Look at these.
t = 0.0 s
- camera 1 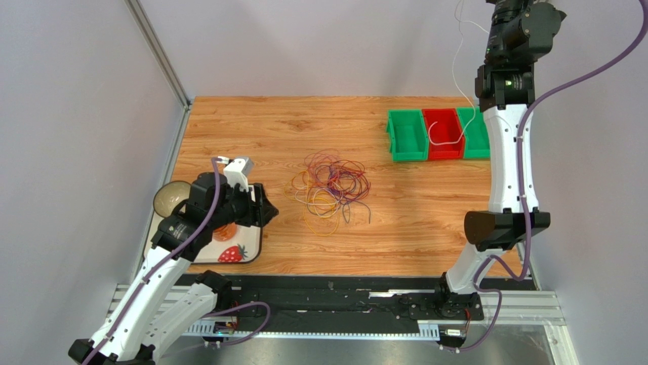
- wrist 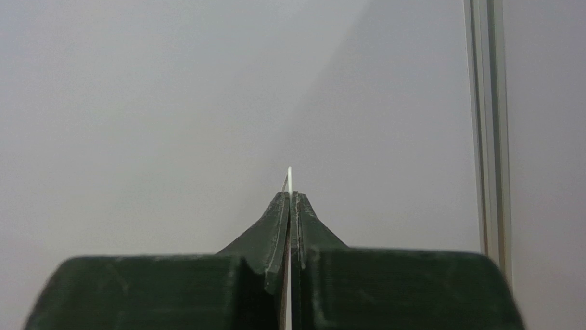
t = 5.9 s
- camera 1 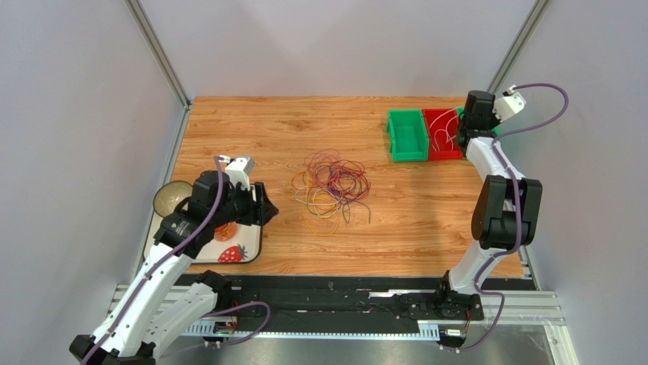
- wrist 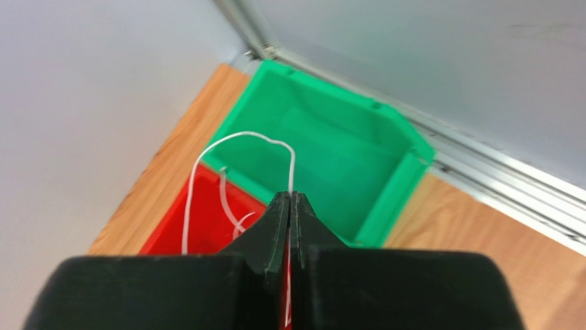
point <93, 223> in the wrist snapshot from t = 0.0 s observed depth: 18 in
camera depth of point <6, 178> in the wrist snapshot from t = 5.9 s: 12 in
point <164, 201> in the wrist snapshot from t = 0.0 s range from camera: 18 in
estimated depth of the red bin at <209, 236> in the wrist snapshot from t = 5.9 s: 14 in
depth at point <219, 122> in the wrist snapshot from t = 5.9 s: 16 in
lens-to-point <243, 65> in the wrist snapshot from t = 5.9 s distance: 17 in
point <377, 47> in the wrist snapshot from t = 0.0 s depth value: 16 in
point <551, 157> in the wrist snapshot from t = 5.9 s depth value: 11 in
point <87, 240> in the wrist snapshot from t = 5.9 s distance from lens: 16 in
